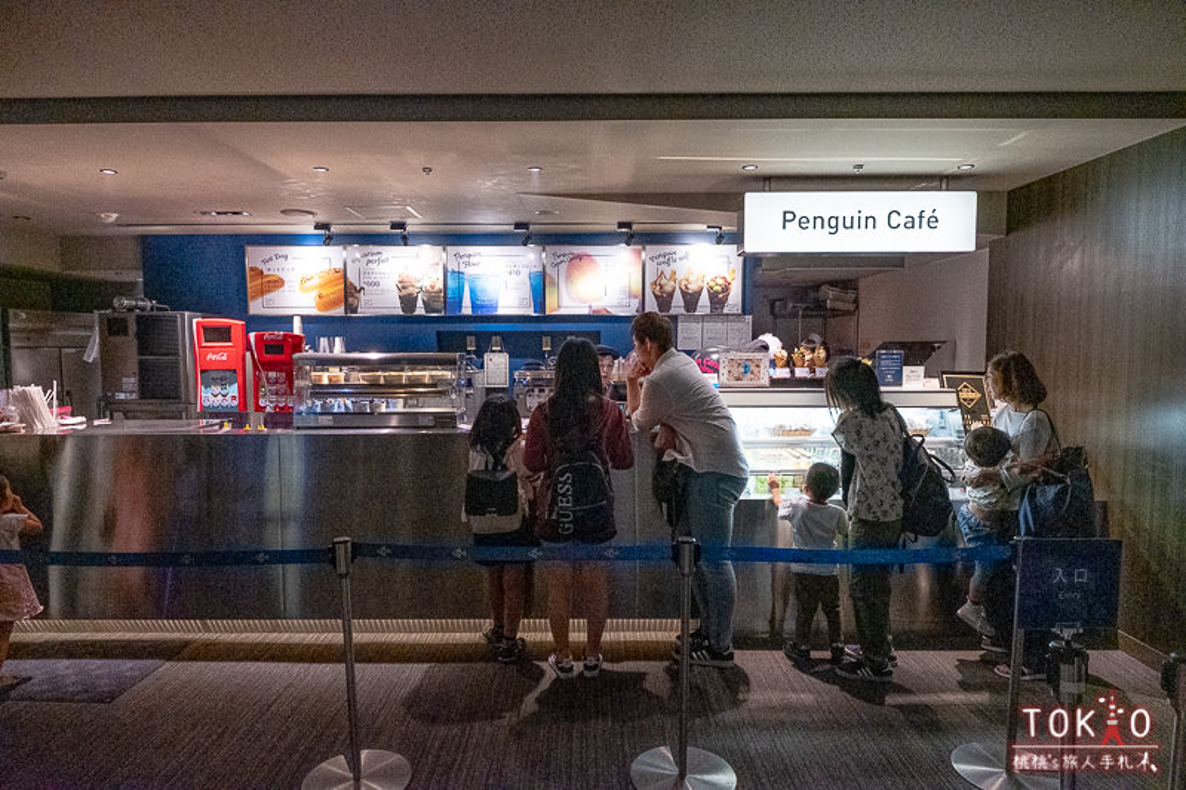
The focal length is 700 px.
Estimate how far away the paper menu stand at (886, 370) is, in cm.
474.2
